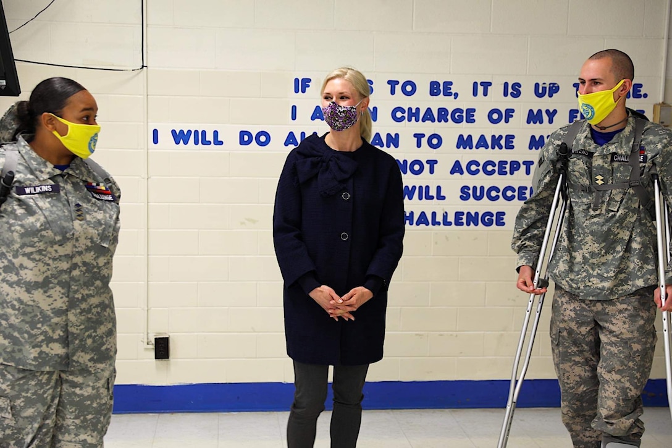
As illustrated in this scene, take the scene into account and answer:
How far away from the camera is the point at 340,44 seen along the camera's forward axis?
12.9 ft

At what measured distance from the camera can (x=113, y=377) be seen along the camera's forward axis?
245cm

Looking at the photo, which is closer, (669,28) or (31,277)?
(31,277)

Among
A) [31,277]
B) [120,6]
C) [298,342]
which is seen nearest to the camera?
[31,277]

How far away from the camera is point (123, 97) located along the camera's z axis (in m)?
3.83

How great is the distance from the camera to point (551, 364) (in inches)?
167

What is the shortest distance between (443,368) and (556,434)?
2.40 ft

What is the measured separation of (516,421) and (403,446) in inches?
30.8

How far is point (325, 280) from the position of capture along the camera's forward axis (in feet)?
8.84

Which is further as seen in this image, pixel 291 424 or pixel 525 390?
pixel 525 390

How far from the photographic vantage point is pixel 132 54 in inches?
150

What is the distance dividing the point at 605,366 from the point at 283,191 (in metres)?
1.46

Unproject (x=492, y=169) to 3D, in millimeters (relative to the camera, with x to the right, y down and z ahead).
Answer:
(925, -325, 4102)

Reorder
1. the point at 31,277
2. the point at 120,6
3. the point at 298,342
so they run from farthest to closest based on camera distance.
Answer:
the point at 120,6
the point at 298,342
the point at 31,277

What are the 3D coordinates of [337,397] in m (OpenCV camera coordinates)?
(0.01, 0.71, 2.82)

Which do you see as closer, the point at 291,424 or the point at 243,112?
the point at 291,424

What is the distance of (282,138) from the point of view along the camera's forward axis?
395cm

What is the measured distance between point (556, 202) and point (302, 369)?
1246 mm

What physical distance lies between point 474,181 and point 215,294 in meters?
1.64

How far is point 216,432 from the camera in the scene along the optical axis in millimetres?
3748

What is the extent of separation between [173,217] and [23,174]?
173cm

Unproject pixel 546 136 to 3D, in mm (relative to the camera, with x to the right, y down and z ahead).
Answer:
(1247, -518, 4105)

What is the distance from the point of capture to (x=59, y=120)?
2.28m
